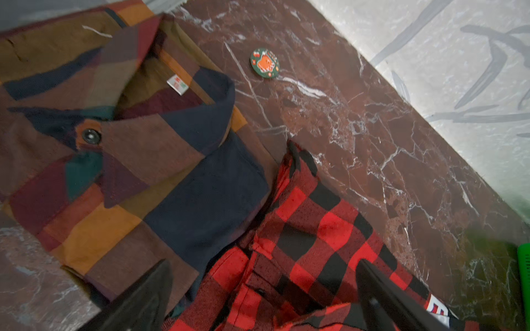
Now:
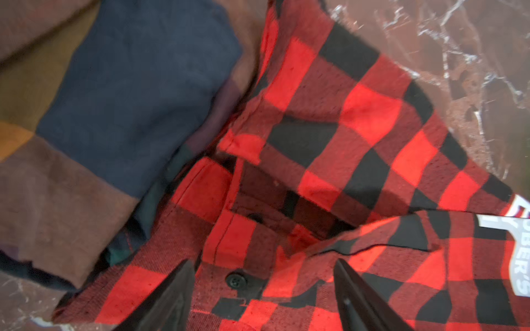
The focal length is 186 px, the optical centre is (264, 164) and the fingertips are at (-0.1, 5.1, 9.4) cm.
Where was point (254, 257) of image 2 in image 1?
[259, 322]
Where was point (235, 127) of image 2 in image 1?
[259, 231]
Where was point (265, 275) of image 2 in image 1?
out of view
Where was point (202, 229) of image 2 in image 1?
[223, 296]
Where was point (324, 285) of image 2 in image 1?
out of view
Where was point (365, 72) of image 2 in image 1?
[333, 207]
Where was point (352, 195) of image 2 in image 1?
[322, 283]
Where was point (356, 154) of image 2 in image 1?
[326, 255]
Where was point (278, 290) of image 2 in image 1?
out of view
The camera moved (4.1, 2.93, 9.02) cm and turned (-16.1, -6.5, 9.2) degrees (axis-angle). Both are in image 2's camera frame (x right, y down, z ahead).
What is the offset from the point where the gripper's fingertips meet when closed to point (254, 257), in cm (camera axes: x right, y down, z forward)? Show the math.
In image 1: (259, 322)
Lens distortion: small
Corrected for the turn = (259, 322) rotated by (16.1, 6.5, -9.2) degrees = (297, 246)
Disparity in x = 297 - 254 = 43 px
Pixels from centre = 297 - 264 = 33 px
Depth = (focal length * move right - pixels from centre * move ahead) / disparity = (186 * 4.1 - 33 * 9.02) / 43 = (762.6 - 297.66) / 43 = 464.94 / 43 = 10.8 cm
Right of the camera ~ -0.6 cm
Down from the camera ~ 5.0 cm
From the fingertips = (right, down, depth) - fingertips = (-0.6, 5.0, 10.8) - (-0.1, 5.1, 9.4) = (-0.5, -0.1, 1.4) cm
Between the fingers? maybe
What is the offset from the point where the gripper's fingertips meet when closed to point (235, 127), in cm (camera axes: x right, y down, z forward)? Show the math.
In image 1: (259, 231)
Lens distortion: small
Corrected for the turn = (259, 231) rotated by (16.1, 6.5, -9.2) degrees = (286, 175)
Disparity in x = 286 - 235 = 51 px
Pixels from centre = 286 - 264 = 22 px
Depth = (focal length * move right - pixels from centre * move ahead) / disparity = (186 * 4.1 - 22 * 9.02) / 51 = (762.6 - 198.44) / 51 = 564.16 / 51 = 11.1 cm
Right of the camera = (x - centre x) * depth / focal length = (235 - 264) * 11.1 / 186 = -1.7 cm
Down from the camera = (y - centre y) * depth / focal length = (127 - 164) * 11.1 / 186 = -2.2 cm
From the fingertips = (right, down, depth) - fingertips = (-1.7, -2.2, 11.1) - (-0.1, 5.1, 9.4) = (-1.6, -7.3, 1.7) cm
Between the fingers? no
